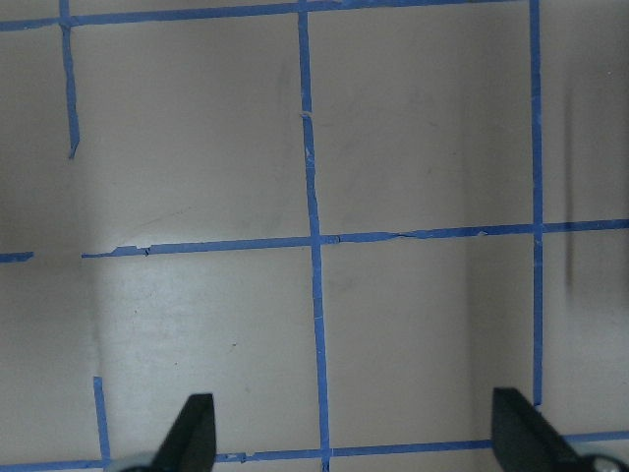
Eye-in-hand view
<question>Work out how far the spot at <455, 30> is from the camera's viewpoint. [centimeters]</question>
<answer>about 46 cm</answer>
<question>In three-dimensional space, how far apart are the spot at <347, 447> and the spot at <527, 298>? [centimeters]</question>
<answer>about 26 cm</answer>
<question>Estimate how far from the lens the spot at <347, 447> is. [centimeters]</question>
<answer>about 50 cm</answer>
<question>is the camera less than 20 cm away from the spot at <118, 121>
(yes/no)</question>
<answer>no</answer>
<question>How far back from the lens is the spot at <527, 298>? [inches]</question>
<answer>about 19 in</answer>
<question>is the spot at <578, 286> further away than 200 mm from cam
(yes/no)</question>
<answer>yes</answer>
